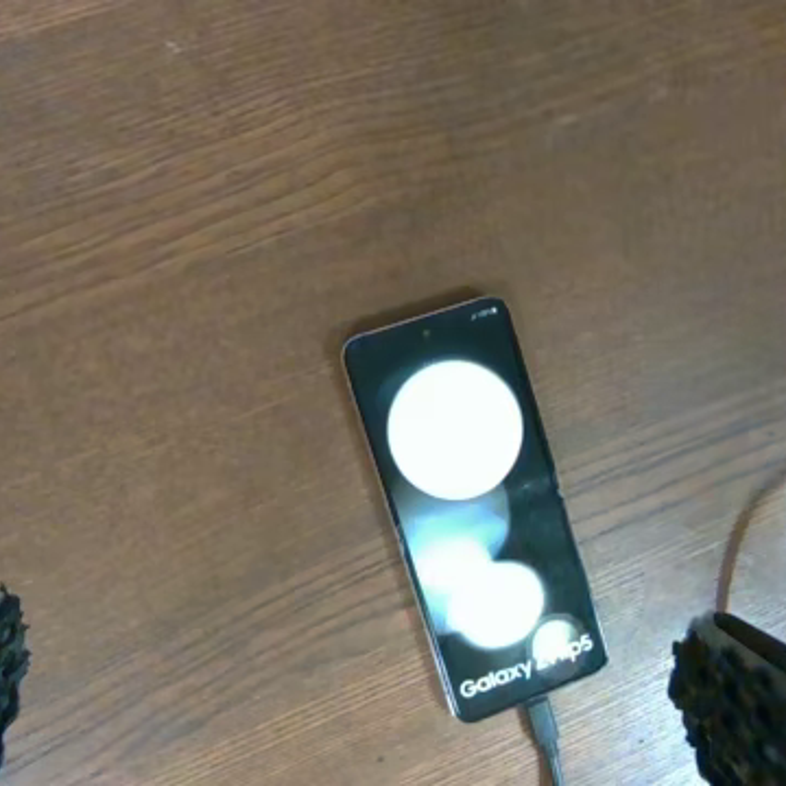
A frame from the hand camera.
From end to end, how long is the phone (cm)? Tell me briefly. Around 16.3 centimetres long.
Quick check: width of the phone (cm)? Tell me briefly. Looks like 6.9 centimetres.
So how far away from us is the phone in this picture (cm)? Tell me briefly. Looks like 28.5 centimetres.
